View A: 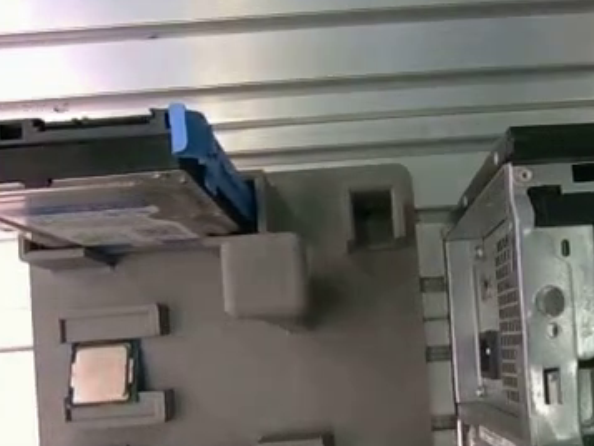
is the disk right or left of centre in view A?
left
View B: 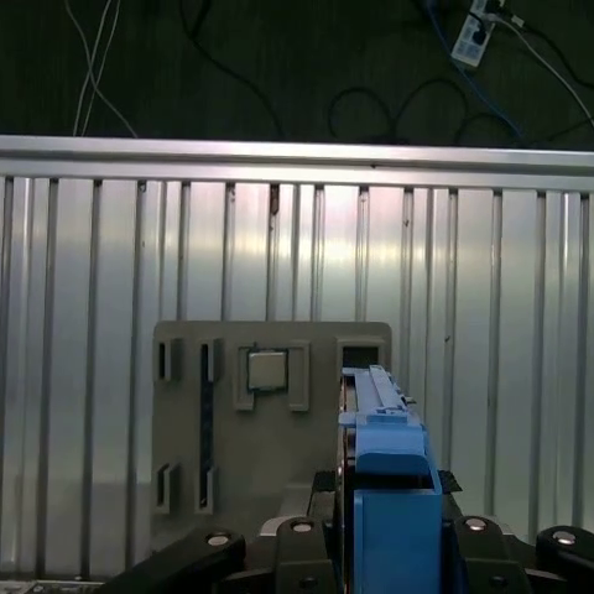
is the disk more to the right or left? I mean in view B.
right
